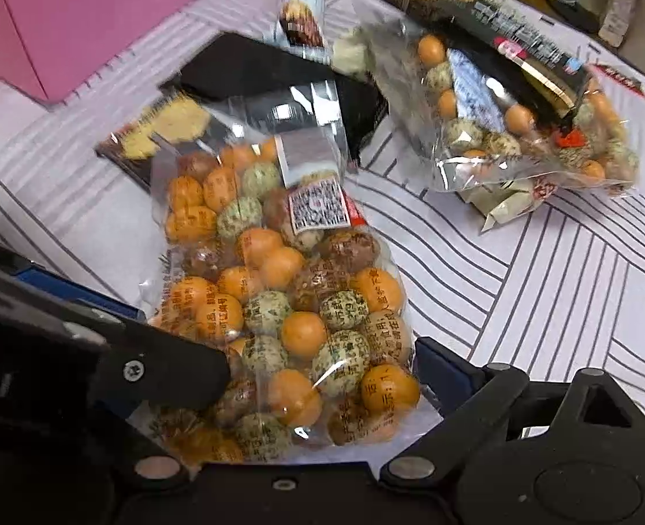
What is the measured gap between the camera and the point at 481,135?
173 mm

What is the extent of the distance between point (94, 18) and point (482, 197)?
24.8cm

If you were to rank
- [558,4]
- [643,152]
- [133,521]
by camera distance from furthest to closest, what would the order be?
[558,4] > [643,152] > [133,521]

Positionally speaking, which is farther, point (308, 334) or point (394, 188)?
point (394, 188)

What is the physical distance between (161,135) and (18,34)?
104 millimetres

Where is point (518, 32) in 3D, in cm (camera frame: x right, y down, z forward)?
(10.3, -11.4, 18.0)

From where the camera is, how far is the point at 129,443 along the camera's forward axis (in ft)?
0.20

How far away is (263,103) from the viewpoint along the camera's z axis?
204 millimetres

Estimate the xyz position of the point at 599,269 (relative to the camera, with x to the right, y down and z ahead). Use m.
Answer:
(0.161, 0.005, 0.213)

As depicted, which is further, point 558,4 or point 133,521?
point 558,4

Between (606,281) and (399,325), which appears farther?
(606,281)

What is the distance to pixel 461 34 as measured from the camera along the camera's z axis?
17.4 centimetres

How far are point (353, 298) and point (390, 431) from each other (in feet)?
0.14

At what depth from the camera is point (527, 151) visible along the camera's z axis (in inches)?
6.89

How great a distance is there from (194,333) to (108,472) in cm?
7.5

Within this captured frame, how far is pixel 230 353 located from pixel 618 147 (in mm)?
217

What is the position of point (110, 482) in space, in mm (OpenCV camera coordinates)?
(-29, 32, 50)

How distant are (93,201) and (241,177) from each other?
91mm

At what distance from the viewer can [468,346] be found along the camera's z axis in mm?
187

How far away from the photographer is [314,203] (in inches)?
5.74

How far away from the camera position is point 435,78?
0.584 ft

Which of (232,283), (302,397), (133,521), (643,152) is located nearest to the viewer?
(133,521)

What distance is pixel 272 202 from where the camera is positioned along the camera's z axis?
149mm
